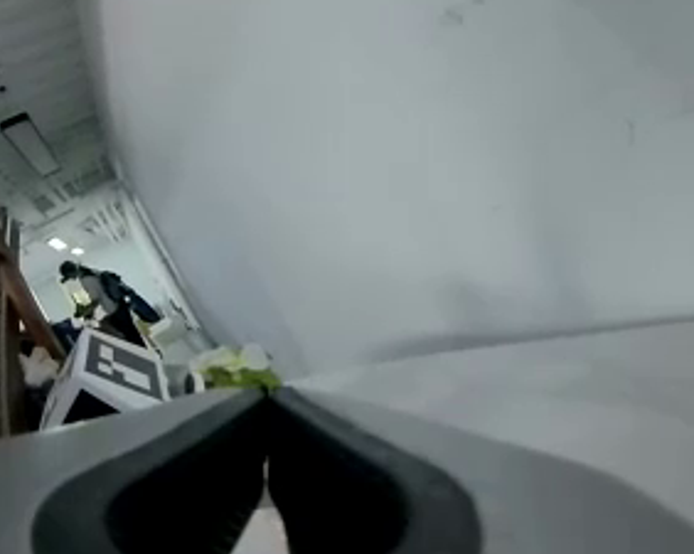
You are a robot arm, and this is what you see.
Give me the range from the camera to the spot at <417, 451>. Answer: Approx. 84 mm.
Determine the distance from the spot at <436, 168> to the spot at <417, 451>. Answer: Approx. 380 mm.
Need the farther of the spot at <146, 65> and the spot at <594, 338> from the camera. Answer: The spot at <146, 65>.
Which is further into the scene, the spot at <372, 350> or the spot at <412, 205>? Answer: The spot at <372, 350>.
